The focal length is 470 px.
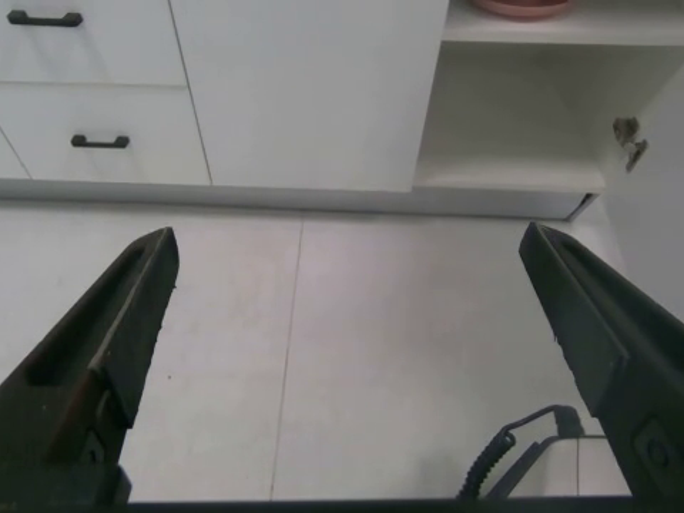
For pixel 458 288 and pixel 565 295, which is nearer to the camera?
pixel 565 295

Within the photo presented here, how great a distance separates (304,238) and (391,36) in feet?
1.396

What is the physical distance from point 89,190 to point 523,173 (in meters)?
0.901

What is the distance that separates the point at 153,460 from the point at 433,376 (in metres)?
0.457

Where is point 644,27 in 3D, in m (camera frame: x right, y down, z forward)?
(0.438, -0.331, 0.693)

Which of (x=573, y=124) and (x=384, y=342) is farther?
(x=573, y=124)

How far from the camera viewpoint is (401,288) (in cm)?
89.7

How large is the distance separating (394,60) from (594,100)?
480 mm

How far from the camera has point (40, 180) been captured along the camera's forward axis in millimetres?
950

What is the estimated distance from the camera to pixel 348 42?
0.691 meters

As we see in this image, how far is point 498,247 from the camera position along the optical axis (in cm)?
98.0

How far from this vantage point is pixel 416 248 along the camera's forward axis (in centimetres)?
96.4

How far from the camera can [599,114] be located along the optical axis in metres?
0.933

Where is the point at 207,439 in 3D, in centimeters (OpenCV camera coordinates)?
(-20.4, 27.7, 68.9)

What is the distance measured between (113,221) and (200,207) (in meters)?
0.185

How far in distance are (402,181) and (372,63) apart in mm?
246

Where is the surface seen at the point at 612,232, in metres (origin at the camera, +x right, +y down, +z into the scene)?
(0.528, -0.046, 0.936)

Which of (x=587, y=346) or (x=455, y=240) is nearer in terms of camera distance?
(x=587, y=346)

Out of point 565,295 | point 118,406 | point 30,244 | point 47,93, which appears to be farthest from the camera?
point 30,244

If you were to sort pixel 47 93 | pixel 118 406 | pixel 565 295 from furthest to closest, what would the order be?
pixel 47 93 > pixel 565 295 > pixel 118 406

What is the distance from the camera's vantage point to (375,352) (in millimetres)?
803

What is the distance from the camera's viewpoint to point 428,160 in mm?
935

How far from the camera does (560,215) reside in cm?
101.9
